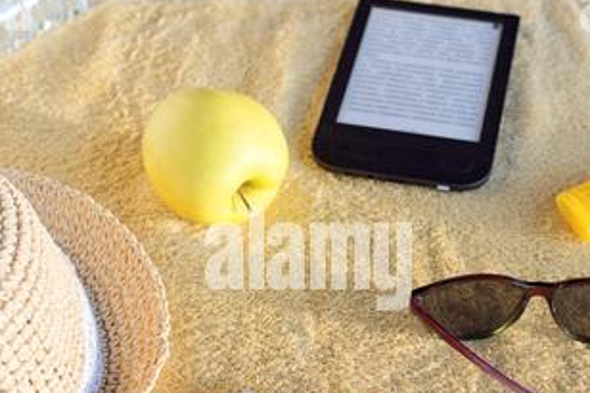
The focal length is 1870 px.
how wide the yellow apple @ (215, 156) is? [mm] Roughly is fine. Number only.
77

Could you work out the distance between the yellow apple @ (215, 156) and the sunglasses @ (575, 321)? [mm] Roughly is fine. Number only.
219

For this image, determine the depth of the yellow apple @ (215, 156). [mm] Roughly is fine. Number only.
1041

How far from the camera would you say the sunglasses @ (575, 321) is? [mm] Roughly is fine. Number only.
1017

